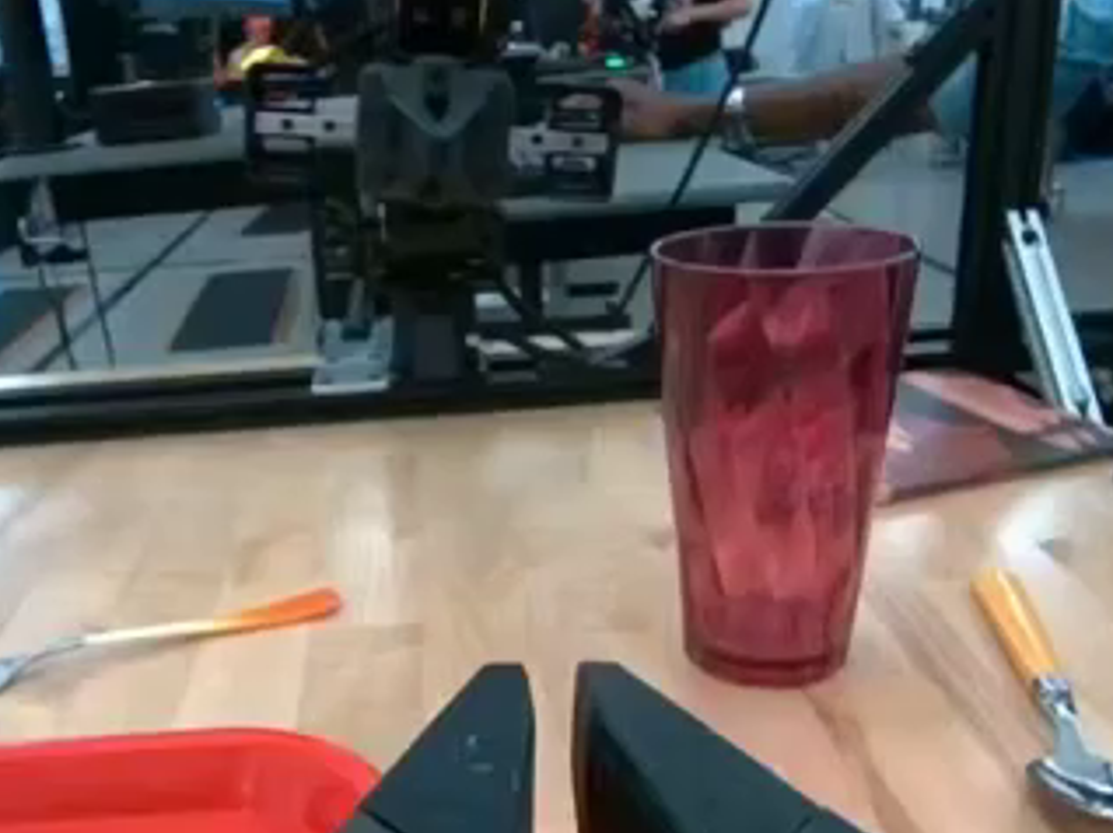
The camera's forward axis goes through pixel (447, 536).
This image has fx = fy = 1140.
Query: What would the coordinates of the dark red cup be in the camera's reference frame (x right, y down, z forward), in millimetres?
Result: (109, -78, 368)
